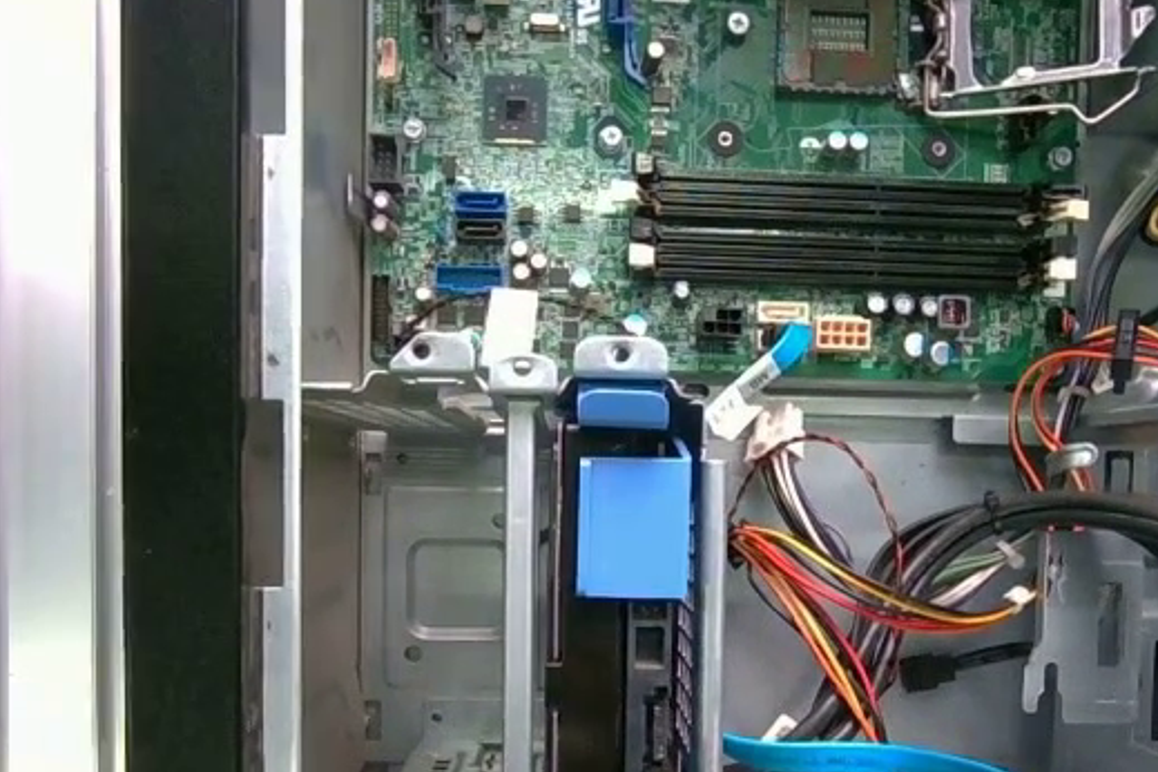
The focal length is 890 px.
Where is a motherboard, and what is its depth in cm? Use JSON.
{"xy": [697, 157], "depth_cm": 29.9}
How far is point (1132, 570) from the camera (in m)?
0.270
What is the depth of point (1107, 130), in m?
0.313
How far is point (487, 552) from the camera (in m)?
0.316
